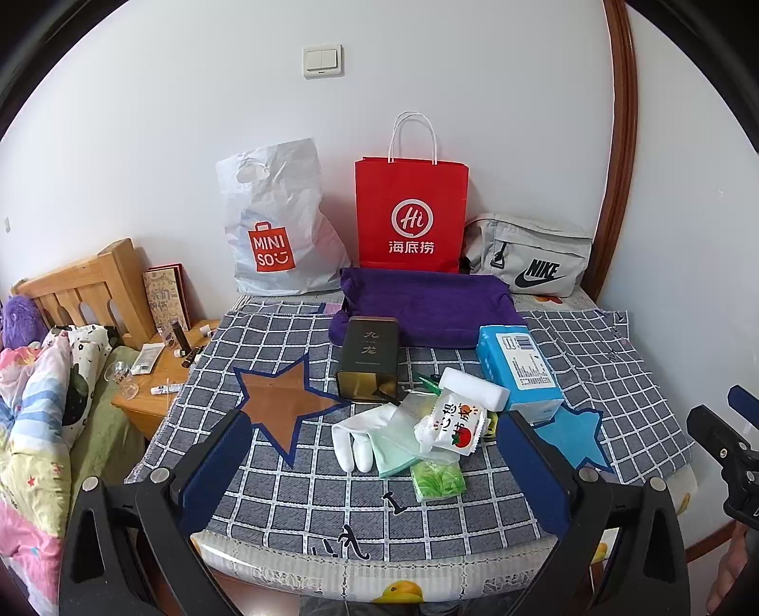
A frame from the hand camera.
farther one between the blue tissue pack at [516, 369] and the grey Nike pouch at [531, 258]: the grey Nike pouch
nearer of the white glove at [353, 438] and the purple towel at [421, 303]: the white glove
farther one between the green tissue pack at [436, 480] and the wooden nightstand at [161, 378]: the wooden nightstand
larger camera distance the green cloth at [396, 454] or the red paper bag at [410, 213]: the red paper bag
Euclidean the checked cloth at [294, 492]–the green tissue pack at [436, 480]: 16.3 centimetres
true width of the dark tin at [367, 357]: 8.0 centimetres
